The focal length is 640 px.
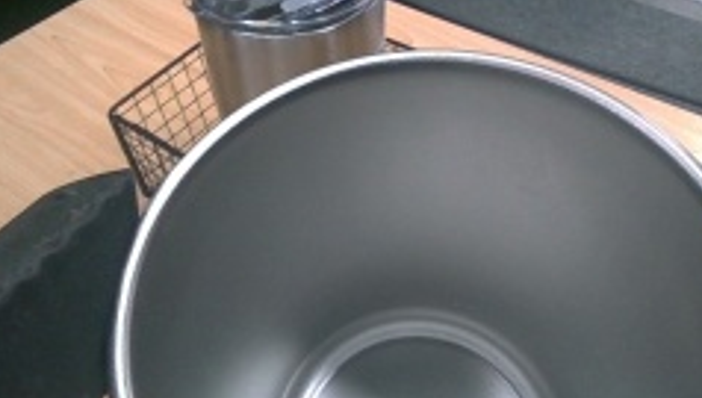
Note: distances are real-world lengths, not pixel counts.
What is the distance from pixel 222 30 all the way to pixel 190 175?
0.655 ft

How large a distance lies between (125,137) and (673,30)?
152.9 cm

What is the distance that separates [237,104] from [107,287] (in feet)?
0.739

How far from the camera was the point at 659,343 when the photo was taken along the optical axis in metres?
0.089

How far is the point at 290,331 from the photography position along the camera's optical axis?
106 mm

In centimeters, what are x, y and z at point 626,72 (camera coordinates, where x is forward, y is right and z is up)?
(144.0, 63.6, 29.3)

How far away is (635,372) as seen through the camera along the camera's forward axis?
92 millimetres

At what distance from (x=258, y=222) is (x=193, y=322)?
1.7 cm

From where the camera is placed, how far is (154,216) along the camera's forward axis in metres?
0.080

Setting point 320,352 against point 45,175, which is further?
point 45,175

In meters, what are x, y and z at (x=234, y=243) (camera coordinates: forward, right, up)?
(0.094, -0.017, -0.006)

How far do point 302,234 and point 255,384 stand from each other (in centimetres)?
2.4

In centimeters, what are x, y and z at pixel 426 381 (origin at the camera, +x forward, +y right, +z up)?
(11.2, 1.3, -3.1)

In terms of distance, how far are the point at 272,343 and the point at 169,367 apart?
0.075ft

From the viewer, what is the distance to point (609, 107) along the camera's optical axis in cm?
8.7

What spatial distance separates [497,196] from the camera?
0.334 ft

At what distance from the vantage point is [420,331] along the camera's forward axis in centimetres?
11.7

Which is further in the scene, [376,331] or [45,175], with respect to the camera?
[45,175]

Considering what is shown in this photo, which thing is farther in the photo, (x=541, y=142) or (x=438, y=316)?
(x=438, y=316)

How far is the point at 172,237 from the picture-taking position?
0.083 metres

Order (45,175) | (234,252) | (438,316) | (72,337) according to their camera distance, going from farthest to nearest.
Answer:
(45,175) > (438,316) > (234,252) > (72,337)

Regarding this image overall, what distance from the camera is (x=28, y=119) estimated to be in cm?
48.4

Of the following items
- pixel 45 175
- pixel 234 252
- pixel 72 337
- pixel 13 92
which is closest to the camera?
pixel 72 337
